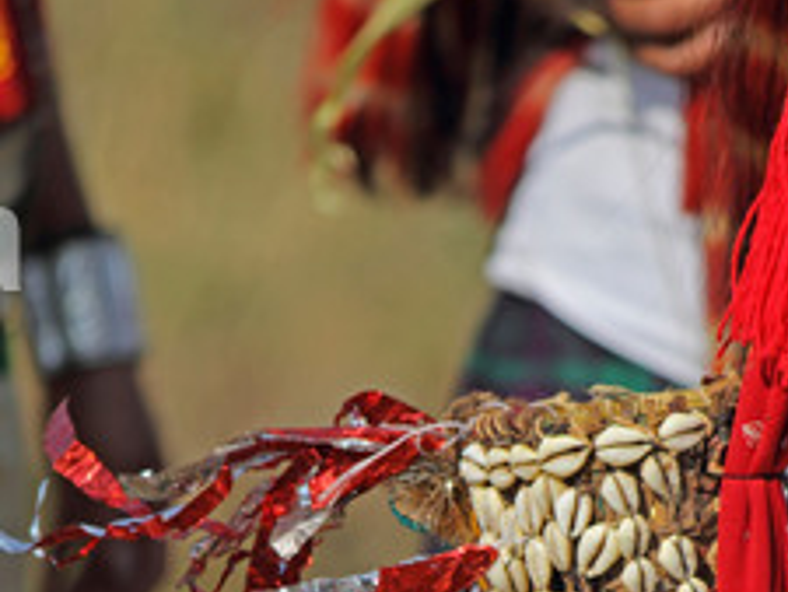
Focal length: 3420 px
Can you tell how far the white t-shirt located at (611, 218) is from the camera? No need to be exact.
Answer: 7 feet
